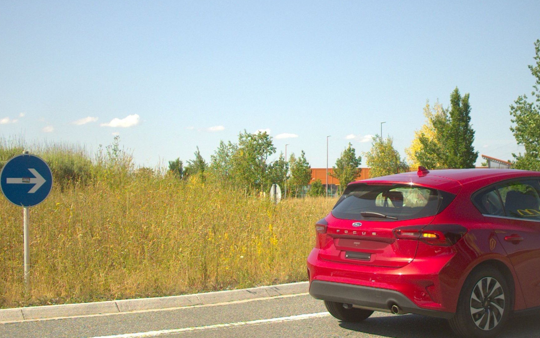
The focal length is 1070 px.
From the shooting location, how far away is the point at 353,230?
28.8ft

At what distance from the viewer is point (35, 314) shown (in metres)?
10.4

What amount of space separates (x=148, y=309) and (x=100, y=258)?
3.04m

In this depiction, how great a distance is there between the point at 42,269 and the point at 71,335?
11.0 feet

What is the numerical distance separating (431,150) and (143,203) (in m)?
49.7

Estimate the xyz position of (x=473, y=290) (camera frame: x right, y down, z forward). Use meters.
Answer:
(1.66, 0.99, 8.70)

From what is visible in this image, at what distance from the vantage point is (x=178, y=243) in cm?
1466

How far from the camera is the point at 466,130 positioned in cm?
5811

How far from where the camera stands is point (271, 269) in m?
13.5

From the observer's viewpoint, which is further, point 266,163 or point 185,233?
point 266,163

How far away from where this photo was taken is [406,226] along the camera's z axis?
8.62m

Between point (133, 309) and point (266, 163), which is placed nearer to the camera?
point (133, 309)

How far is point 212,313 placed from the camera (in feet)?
35.8

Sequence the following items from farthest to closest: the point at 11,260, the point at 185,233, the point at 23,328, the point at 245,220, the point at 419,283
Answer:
the point at 245,220
the point at 185,233
the point at 11,260
the point at 23,328
the point at 419,283

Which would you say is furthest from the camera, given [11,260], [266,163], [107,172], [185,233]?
[266,163]

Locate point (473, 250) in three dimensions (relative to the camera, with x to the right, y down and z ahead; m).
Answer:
(1.66, 0.66, 8.67)

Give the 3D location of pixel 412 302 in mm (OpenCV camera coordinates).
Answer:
(1125, 1048, 8423)

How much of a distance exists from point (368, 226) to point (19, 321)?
3.71 metres

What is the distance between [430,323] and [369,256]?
74cm

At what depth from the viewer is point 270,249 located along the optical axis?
47.4 feet

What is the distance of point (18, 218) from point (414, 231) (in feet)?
24.0

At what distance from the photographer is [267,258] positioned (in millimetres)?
13868

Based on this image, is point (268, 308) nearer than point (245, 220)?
Yes
